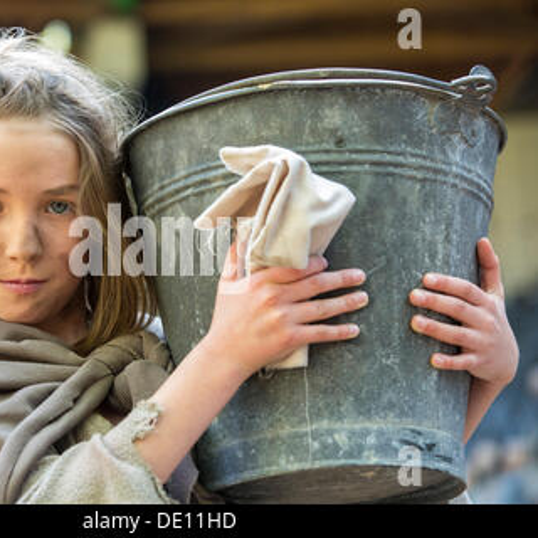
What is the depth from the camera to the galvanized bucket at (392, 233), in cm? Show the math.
Edges: (319, 67), (319, 504)
Physical size across the line of sight: about 31.4 cm
Size in pixels = 504 - 67 = 437 px
Focal length: about 3810 px
Depth = focal length * physical size / size in pixels = 3810 * 31.4 / 437 = 273.8 cm
